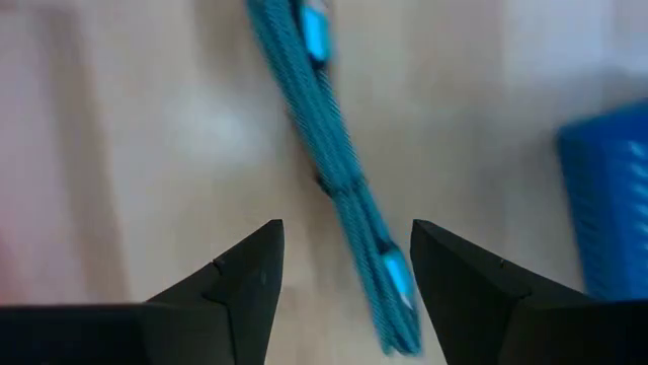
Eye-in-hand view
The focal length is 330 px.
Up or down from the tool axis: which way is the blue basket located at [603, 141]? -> up
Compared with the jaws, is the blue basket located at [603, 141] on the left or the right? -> right
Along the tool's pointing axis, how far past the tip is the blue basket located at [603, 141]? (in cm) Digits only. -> 1.8
